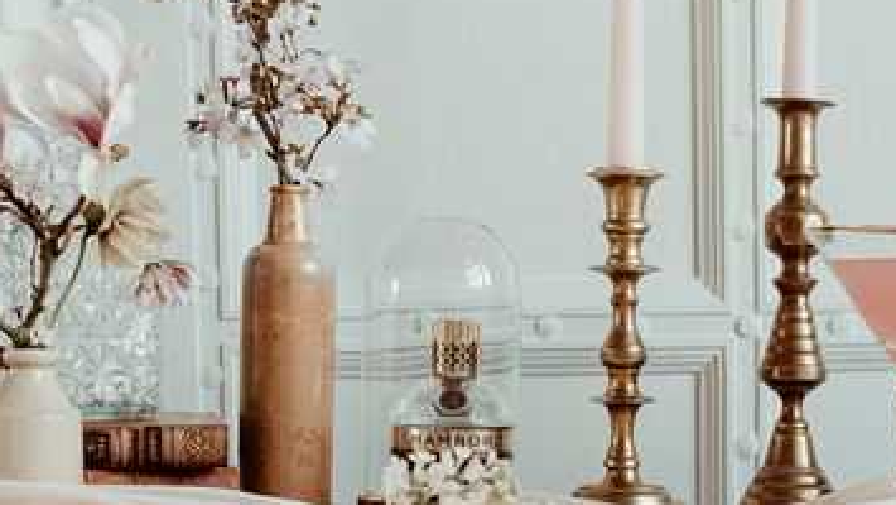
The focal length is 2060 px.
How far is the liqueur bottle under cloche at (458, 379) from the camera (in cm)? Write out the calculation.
Edges: (451, 316), (451, 452)
Real size ~ 10.1 cm
Size in pixels = 452 - 316 = 136 px
Distance from the camera = focal length * real size / size in pixels = 2060 * 10.1 / 136 = 153.0 cm
